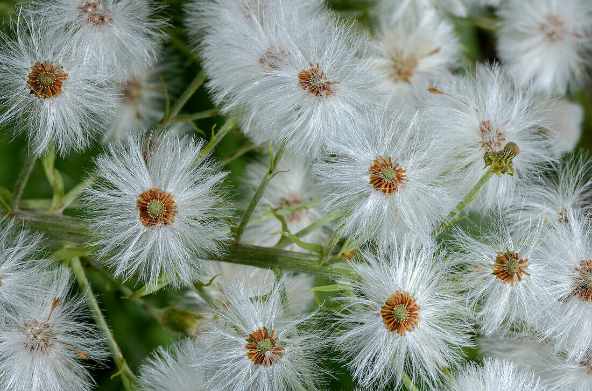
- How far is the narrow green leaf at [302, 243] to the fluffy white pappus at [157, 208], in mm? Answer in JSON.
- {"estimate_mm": 17}
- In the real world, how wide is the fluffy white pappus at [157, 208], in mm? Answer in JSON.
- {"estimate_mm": 15}
